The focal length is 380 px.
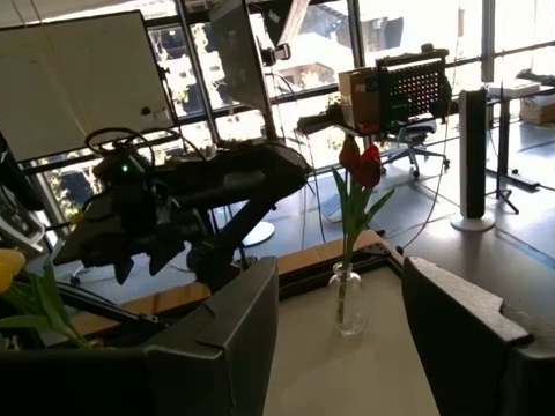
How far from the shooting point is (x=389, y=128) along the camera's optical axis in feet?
7.815

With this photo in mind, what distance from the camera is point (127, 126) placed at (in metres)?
3.151

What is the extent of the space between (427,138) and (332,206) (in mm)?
1247

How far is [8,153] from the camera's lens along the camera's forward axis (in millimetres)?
2496

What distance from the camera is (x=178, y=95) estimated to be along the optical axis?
346.7cm

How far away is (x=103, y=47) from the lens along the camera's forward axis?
2962 mm

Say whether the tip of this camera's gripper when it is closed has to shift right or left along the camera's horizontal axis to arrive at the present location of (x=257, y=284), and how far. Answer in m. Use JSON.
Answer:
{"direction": "left", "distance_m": 0.025}

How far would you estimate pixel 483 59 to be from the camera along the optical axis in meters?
3.860

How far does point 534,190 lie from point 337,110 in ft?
5.587

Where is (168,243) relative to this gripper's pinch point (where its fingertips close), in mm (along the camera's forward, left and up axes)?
(467, 182, -34)

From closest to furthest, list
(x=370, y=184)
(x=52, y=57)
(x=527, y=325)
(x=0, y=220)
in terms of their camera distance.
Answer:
(x=527, y=325) < (x=370, y=184) < (x=0, y=220) < (x=52, y=57)

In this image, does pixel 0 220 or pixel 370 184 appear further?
pixel 0 220

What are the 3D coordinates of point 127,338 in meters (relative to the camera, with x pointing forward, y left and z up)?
(0.782, 0.299, -0.262)

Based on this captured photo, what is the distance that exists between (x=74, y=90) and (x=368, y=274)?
115.62 inches

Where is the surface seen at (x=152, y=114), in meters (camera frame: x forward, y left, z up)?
(3.180, 1.019, 0.765)

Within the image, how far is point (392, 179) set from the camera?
3539 mm

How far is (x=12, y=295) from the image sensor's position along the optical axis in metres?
0.511

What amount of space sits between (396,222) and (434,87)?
1.019m

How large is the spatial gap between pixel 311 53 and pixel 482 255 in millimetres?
2380

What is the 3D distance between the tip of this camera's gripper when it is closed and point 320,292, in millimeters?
722

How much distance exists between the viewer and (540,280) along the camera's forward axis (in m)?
1.866

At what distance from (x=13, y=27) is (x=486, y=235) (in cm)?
356.2

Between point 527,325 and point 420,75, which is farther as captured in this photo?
point 420,75

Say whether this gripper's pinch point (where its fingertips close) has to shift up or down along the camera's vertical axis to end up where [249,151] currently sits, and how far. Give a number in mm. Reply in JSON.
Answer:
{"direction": "up", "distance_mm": 135}

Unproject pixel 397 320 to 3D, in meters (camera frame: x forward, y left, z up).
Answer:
(0.675, -0.222, -0.209)

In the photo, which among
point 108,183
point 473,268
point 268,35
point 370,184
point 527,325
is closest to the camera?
point 527,325

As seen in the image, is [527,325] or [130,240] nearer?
[527,325]
